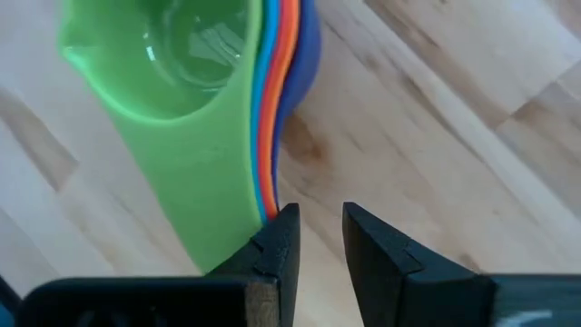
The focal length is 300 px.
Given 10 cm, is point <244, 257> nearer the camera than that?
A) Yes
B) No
A
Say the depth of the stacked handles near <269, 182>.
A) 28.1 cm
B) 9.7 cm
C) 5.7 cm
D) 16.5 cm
B
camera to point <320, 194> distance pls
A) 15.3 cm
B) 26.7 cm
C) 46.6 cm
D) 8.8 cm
A
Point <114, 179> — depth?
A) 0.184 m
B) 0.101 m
A
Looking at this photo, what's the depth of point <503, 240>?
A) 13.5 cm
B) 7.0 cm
A
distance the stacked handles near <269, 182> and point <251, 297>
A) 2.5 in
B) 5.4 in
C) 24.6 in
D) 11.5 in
A
